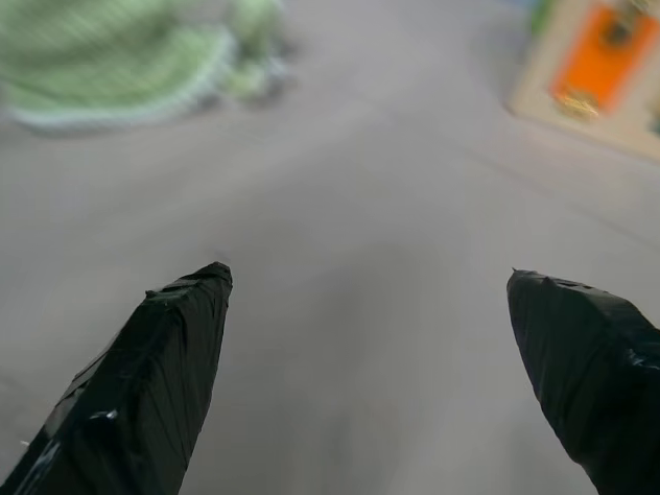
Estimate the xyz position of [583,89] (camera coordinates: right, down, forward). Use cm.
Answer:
(20.2, -12.6, 32.5)

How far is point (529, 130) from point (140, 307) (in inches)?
14.72

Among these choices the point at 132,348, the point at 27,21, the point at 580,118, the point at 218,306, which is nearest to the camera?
the point at 132,348

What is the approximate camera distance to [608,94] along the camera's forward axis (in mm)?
319

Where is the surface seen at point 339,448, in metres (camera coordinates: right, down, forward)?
(0.003, 0.065, 0.132)

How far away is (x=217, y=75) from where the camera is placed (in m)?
0.312

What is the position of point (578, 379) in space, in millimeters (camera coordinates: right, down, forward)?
(45, 24, 74)

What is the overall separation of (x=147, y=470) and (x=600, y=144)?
0.402 metres

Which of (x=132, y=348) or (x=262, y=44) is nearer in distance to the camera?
(x=132, y=348)

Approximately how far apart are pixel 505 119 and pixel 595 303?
0.339 meters

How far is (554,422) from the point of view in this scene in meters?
0.081

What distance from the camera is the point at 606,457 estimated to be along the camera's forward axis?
0.218 ft

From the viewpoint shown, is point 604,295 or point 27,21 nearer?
point 604,295

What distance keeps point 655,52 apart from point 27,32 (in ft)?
1.403

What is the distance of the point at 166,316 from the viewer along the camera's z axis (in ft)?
0.226

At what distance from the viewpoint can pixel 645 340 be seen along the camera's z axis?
64mm

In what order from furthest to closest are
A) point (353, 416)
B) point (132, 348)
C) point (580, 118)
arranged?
1. point (580, 118)
2. point (353, 416)
3. point (132, 348)

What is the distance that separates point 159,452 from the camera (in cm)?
6.3

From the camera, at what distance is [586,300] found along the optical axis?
75 mm

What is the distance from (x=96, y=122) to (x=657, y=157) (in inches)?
17.12

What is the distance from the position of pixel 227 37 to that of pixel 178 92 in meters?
0.063

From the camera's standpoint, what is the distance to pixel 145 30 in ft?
0.947

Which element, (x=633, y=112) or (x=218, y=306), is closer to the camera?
(x=218, y=306)
